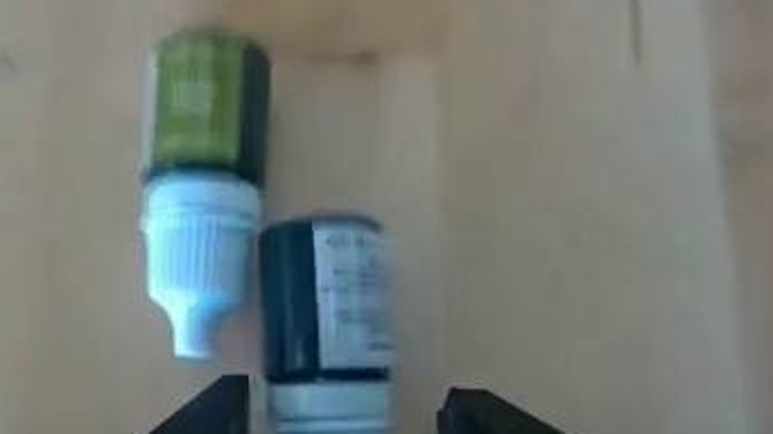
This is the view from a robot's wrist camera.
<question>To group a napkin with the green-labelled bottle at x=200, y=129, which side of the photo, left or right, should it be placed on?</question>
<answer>left</answer>
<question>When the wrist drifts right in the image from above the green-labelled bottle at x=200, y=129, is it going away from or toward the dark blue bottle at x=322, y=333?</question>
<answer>toward</answer>
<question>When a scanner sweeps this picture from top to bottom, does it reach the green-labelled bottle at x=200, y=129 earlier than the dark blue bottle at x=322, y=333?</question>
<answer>yes</answer>
